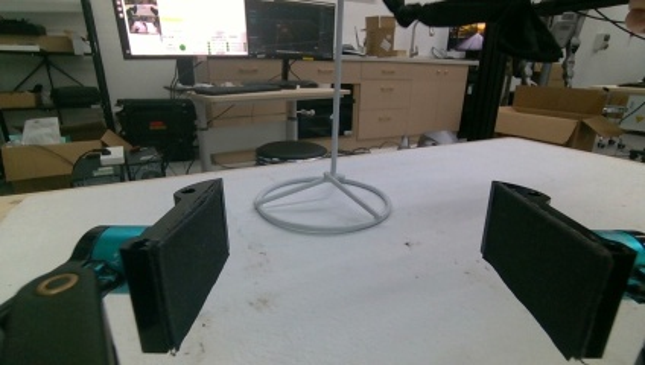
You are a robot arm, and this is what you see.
| the surface at (326, 241) ↔ the surface at (187, 206) distance | 21 cm |
| the surface at (619, 64) distance from lens | 315 cm |
| the surface at (376, 187) camera depth | 40 cm |
| range the surface at (619, 64) to the surface at (128, 128) | 446 cm |
| farther target (the surface at (128, 128), the surface at (187, 206)) | the surface at (128, 128) |
| depth of the surface at (326, 241) | 28 cm |
| the surface at (467, 225) depth (from camera) | 31 cm |
